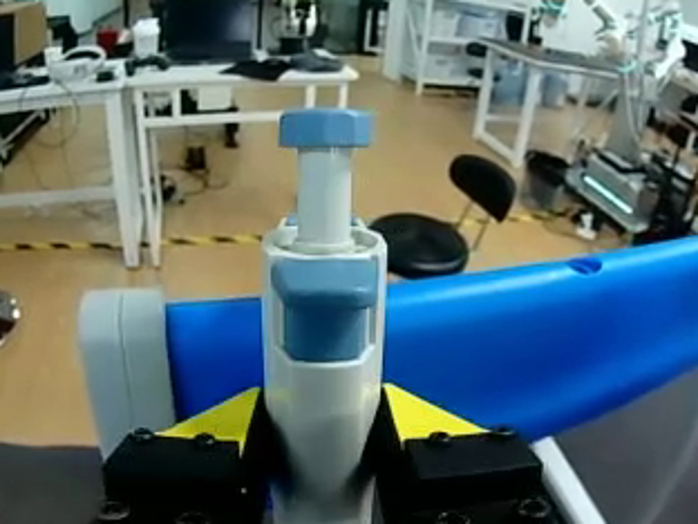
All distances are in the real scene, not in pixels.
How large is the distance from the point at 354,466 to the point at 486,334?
0.186 ft

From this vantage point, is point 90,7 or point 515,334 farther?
point 90,7

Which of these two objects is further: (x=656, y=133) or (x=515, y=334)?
(x=656, y=133)

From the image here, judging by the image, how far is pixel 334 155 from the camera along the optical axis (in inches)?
3.52

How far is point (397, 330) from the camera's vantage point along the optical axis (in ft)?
0.41

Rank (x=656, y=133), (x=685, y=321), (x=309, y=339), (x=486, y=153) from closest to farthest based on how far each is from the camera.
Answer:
(x=309, y=339), (x=685, y=321), (x=486, y=153), (x=656, y=133)

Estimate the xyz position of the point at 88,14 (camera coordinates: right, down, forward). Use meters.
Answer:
(-3.012, -2.818, 4.351)

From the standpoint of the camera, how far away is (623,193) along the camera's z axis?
224.2cm

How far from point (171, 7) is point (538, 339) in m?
1.94

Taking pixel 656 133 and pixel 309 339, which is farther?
pixel 656 133

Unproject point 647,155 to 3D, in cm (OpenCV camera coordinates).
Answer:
(185.7, -59.9, 246.5)

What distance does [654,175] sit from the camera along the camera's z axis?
2221 millimetres

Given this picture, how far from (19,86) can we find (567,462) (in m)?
1.74

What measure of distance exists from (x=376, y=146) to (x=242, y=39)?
4.662ft

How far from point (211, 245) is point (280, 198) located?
0.52 m

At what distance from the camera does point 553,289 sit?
140 mm

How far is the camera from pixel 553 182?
2.37m

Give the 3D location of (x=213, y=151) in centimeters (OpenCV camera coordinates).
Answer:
(-81.5, -66.2, 273.0)

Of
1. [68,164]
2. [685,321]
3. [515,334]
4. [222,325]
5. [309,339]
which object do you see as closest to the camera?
[309,339]

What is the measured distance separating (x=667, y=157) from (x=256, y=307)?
9.530 ft

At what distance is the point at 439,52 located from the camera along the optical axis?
160.29 inches

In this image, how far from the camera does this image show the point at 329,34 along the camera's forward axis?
5.39 m

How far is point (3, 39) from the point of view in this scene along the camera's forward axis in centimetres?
125.9
